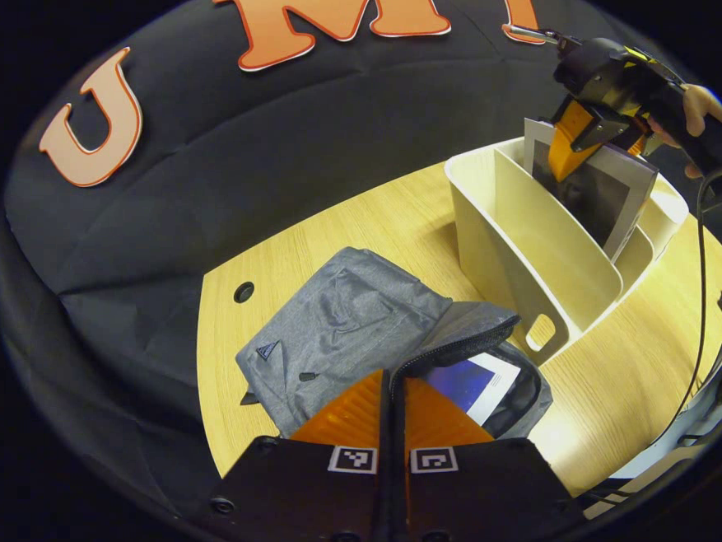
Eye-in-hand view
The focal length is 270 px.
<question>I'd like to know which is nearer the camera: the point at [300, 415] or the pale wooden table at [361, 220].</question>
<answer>the point at [300, 415]</answer>
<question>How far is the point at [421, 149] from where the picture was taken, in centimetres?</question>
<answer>51.7cm</answer>
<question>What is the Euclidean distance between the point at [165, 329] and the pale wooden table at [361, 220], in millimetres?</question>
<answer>725mm</answer>
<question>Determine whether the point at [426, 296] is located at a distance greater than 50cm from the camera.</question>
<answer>nope</answer>
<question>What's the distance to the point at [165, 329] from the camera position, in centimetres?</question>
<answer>65.8cm</answer>
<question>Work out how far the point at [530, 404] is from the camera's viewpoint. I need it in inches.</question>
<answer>8.7in</answer>
